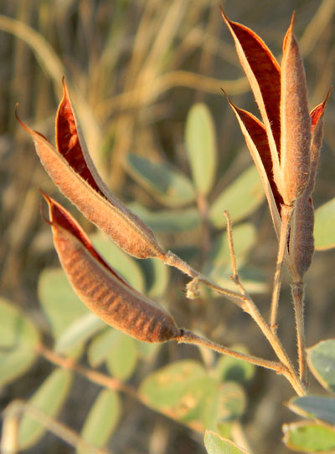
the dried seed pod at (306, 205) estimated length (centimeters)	2.8
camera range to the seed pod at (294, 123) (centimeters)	11.1
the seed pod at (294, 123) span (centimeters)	2.4
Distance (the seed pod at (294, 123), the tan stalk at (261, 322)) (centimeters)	2.8
